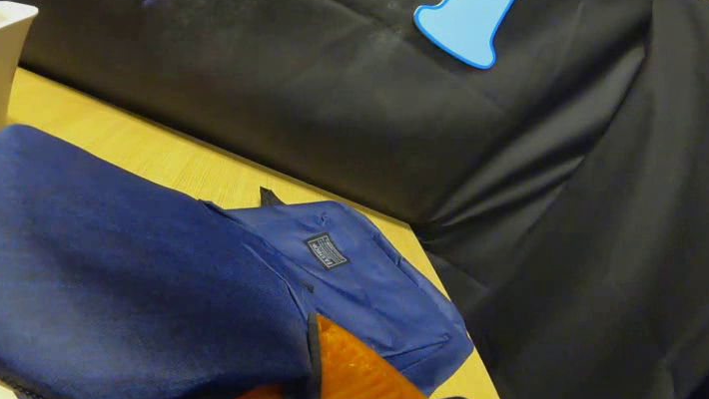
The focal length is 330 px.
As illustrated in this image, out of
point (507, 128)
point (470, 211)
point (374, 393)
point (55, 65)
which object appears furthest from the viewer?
point (470, 211)

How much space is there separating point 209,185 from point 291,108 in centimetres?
16.7

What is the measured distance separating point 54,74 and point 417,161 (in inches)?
24.92

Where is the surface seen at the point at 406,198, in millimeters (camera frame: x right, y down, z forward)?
(94, -2, 566)

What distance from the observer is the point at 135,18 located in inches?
11.38

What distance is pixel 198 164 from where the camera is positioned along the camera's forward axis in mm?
396

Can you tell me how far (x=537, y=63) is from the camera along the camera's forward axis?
1.510 feet

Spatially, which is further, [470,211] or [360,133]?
[470,211]

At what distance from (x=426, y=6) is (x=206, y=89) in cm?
34.5

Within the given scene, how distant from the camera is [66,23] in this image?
0.814ft

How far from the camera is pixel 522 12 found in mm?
402

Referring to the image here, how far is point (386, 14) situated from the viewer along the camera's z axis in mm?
371

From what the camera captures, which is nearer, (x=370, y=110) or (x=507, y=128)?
(x=370, y=110)

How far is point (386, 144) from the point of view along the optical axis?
0.490 metres

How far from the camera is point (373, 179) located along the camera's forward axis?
0.526m

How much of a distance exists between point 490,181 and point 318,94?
1.226ft

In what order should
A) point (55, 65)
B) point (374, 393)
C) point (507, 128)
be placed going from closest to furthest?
point (374, 393)
point (55, 65)
point (507, 128)

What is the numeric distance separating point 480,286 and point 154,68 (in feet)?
2.865

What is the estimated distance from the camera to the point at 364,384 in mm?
96

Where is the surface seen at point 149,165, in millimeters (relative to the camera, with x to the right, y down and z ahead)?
(-251, -46, 333)

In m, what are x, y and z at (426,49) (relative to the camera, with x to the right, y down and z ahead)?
(0.113, -0.244, 0.412)

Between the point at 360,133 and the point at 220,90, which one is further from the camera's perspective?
the point at 360,133

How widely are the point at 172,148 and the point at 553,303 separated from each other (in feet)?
2.850
